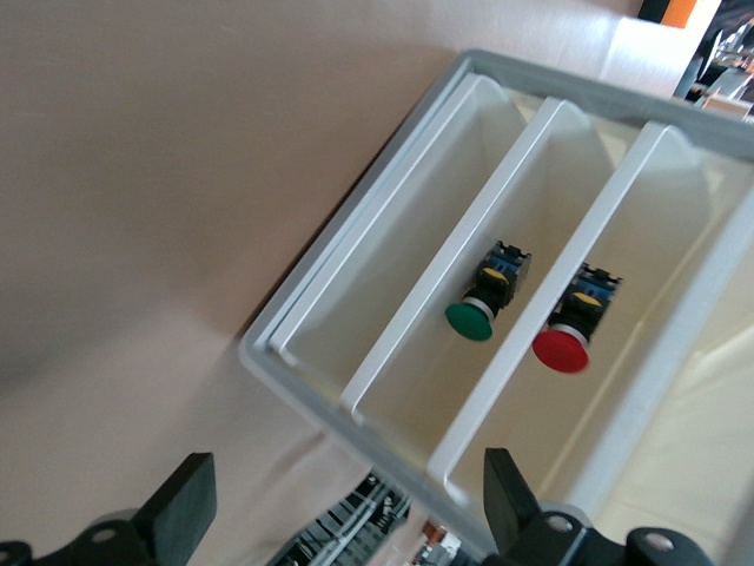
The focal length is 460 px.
Q1. pointing at the green-capped button near (477, 311): required horizontal and vertical move
(A) 81 mm left, 30 mm down
(B) 81 mm right, 30 mm down
(C) 81 mm left, 30 mm up
(D) 81 mm right, 30 mm up
A1. (D)

Q2. How far do I shift left or right to line up with the red-capped button near (564, 342)?
(A) 129 mm right
(B) 129 mm left
A2. (A)

Q3. Given the gripper's current pointing direction, how far ahead of the fingertips is the green-capped button near (477, 311)?
(A) 610 mm
(B) 93 mm
(C) 174 mm
(D) 326 mm
A3. (C)

Q4. Up or down from the gripper's aim in the wrist cam: how far to the red-capped button near (564, 342)?
A4. 16 mm up.

Q5. What's the along-axis gap between the gripper tips and the red-capped button near (564, 342)?
(A) 131 mm
(B) 61 mm
A5. (A)

